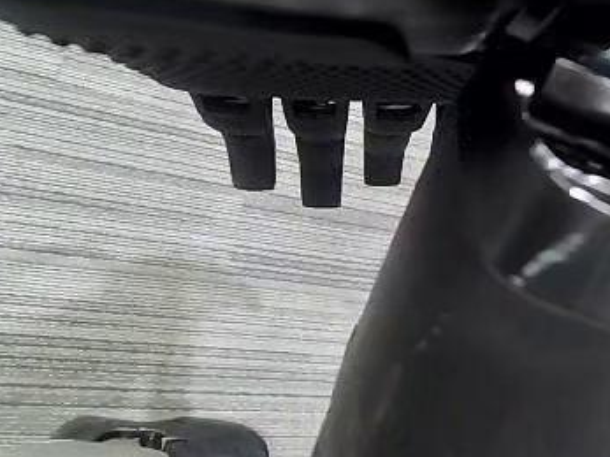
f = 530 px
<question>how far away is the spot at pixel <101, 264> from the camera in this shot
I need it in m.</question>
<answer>about 0.559 metres</answer>
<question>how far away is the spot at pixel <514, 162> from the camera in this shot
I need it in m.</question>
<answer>about 0.067 metres</answer>
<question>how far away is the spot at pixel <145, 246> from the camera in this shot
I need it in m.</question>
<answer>about 0.570 metres</answer>
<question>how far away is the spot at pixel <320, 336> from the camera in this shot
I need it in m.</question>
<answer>about 0.603 metres</answer>
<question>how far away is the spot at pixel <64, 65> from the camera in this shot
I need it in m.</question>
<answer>about 0.570 metres</answer>
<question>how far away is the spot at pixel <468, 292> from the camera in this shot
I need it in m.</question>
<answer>about 0.076 metres</answer>
